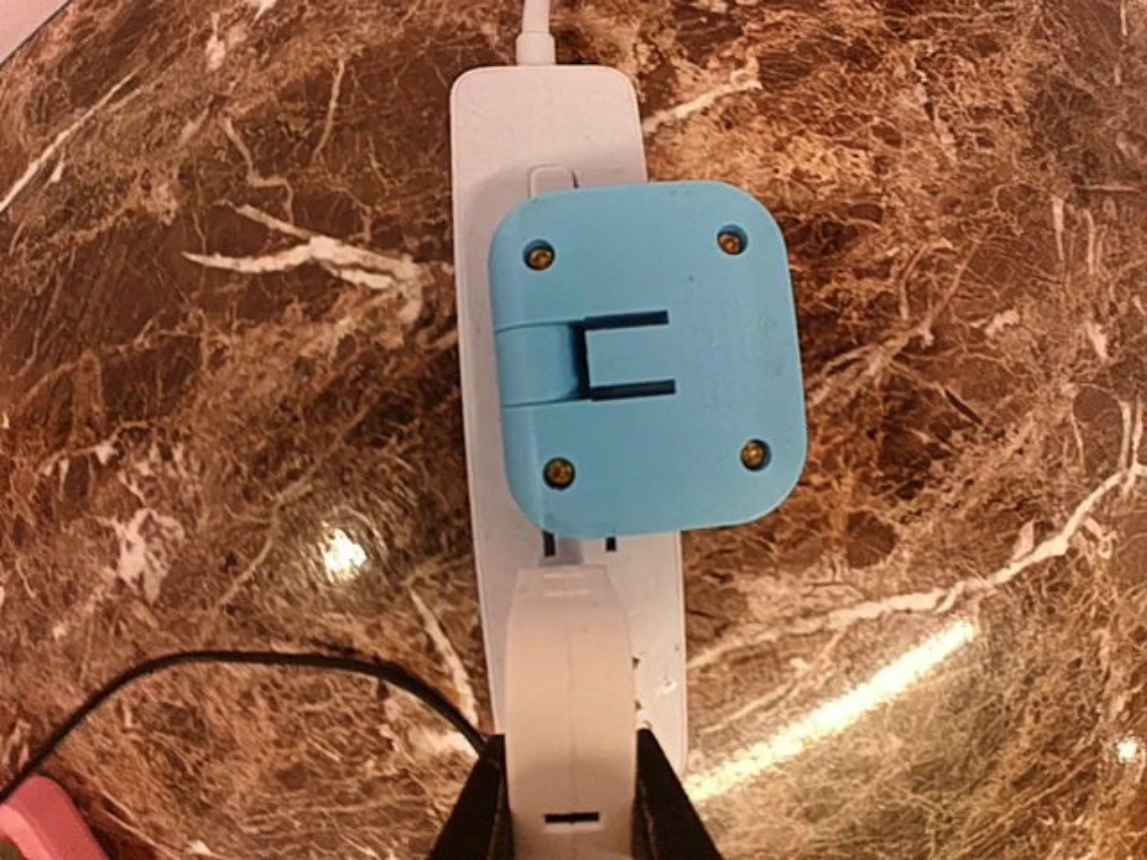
**If you crop this photo a little at a time from the bottom edge, which of the white power strip at (x=534, y=129) or the blue plug at (x=651, y=389) gets cut off first?**
The blue plug

**If someone viewed this photo upside down, would the blue plug at (x=651, y=389) look lower than the white power strip at (x=534, y=129) to them?**
No

